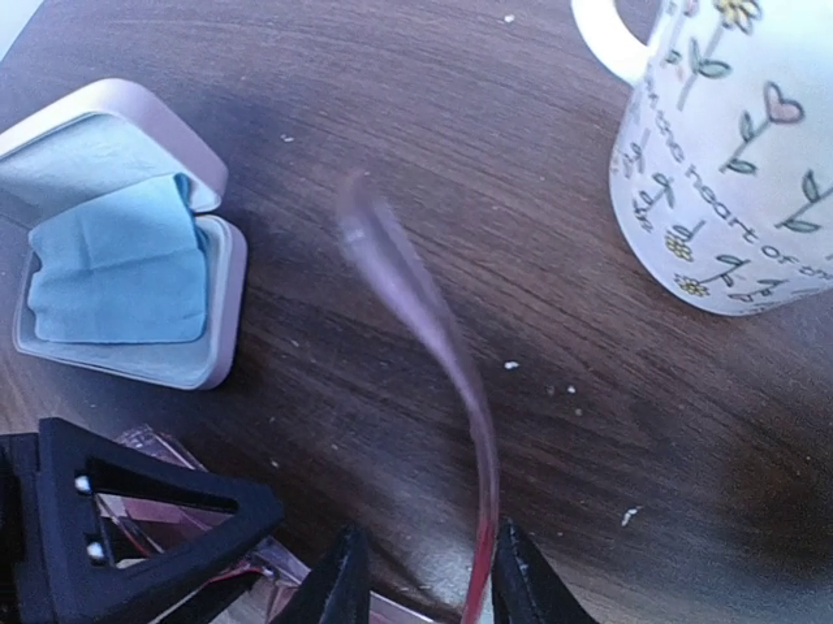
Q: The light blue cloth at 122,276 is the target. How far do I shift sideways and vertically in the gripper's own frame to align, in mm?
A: 138 millimetres left, then 33 millimetres up
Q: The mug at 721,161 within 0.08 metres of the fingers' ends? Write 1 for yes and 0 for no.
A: 0
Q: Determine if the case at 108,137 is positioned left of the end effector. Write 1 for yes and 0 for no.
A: 1
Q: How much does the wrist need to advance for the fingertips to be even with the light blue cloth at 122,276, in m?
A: about 0.097 metres
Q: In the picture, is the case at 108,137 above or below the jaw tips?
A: above
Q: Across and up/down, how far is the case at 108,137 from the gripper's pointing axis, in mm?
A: 115 millimetres left, then 94 millimetres up
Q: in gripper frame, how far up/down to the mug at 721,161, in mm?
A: 85 millimetres up
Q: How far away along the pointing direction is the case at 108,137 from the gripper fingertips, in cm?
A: about 7.4 centimetres
